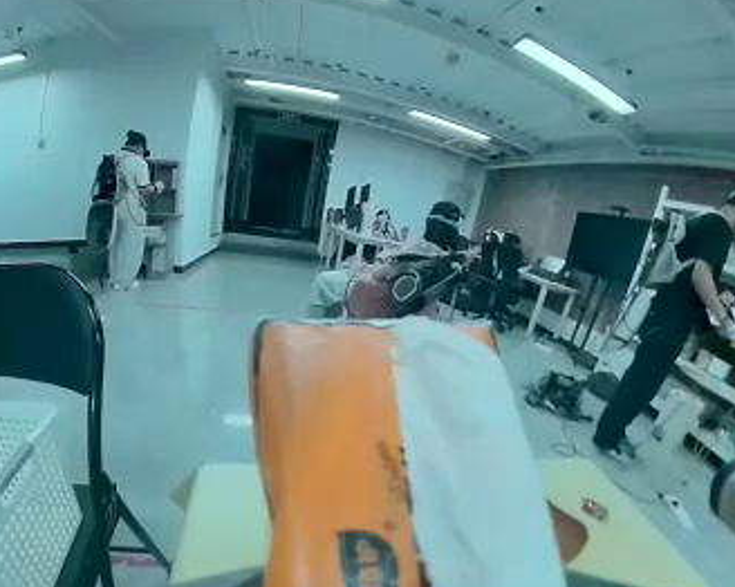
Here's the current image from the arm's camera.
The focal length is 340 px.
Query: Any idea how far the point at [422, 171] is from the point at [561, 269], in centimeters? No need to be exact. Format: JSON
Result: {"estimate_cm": 292}
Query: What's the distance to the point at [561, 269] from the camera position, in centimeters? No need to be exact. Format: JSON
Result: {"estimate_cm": 406}
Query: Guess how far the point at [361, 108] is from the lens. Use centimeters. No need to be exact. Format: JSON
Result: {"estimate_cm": 514}
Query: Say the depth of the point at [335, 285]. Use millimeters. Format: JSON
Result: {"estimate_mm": 2167}
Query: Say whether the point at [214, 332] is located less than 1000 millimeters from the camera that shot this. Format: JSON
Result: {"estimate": false}
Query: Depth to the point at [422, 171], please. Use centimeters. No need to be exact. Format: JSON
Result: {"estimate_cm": 585}
